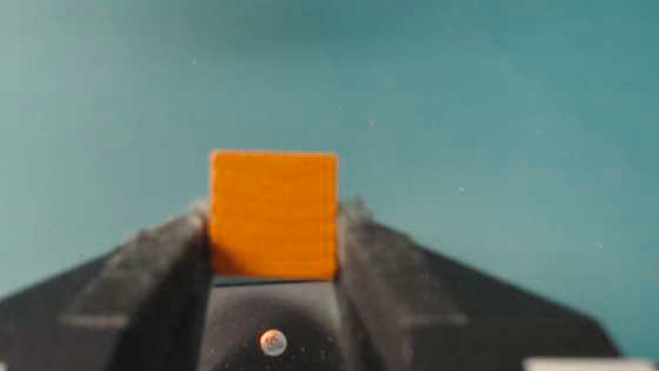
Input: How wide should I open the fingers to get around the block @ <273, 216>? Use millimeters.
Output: 21 mm.
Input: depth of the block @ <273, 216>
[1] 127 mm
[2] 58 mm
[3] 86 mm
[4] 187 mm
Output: 1
